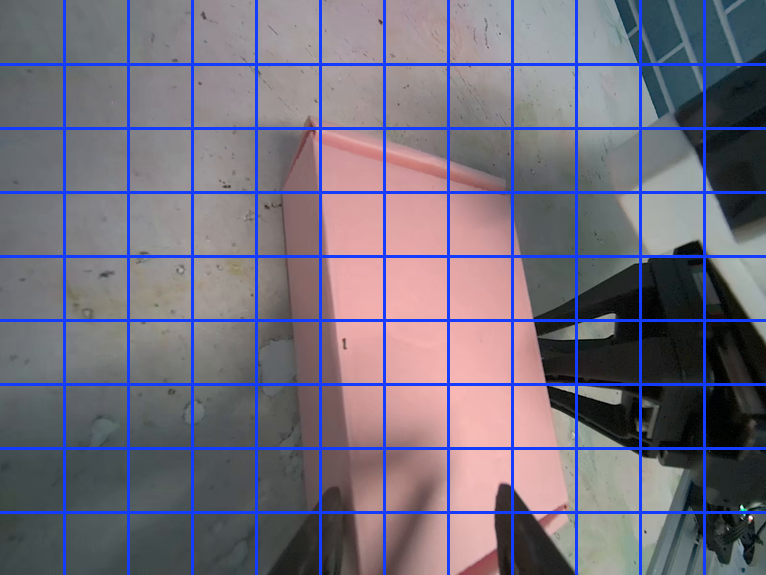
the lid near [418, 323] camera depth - 0.118 meters
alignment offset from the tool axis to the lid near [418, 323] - right 0.001 meters / up 0.032 meters
